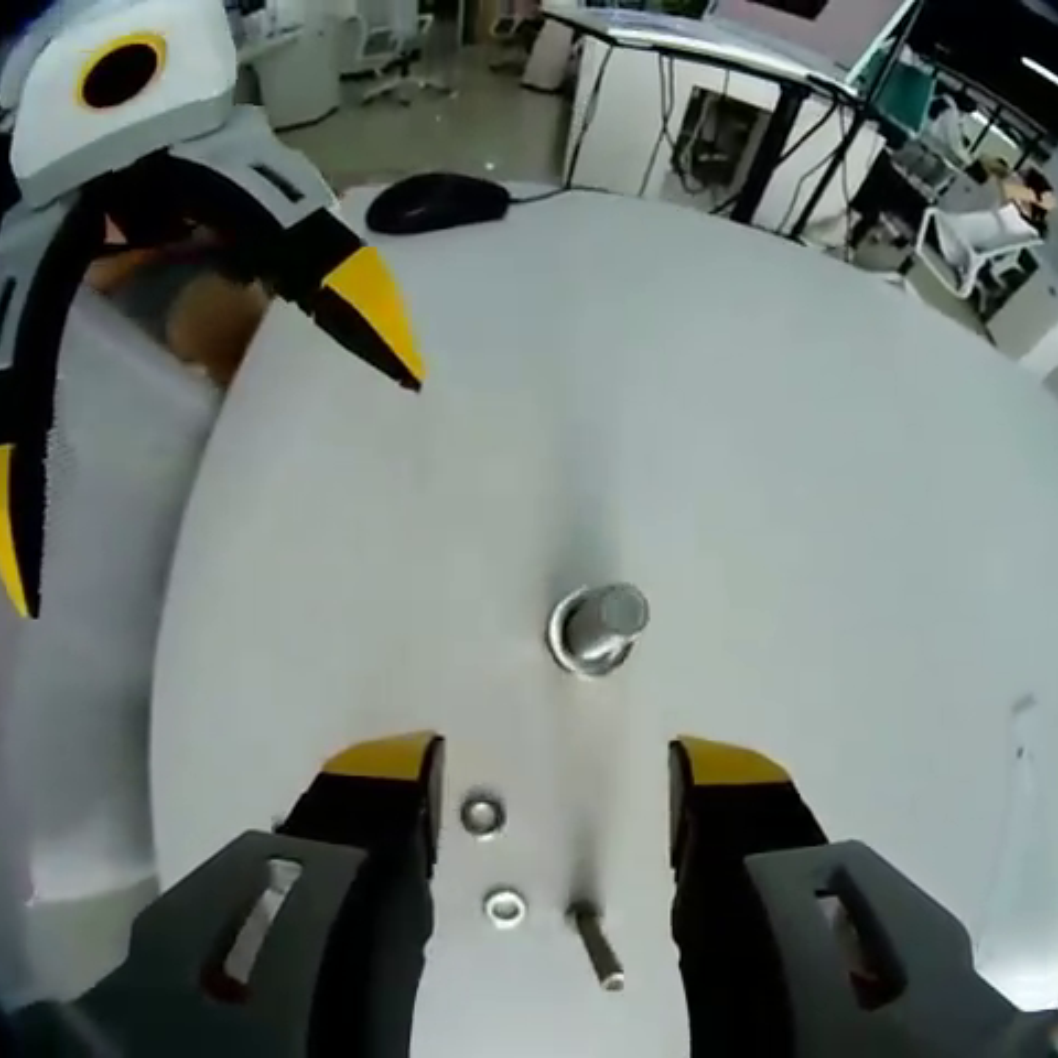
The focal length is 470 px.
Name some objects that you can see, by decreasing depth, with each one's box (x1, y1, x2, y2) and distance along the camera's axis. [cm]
- black computer mouse: [366, 172, 511, 236], 27.0 cm
- silver metal bolt: [461, 791, 507, 840], 16.9 cm
- silver metal bolt: [547, 584, 650, 677], 15.0 cm

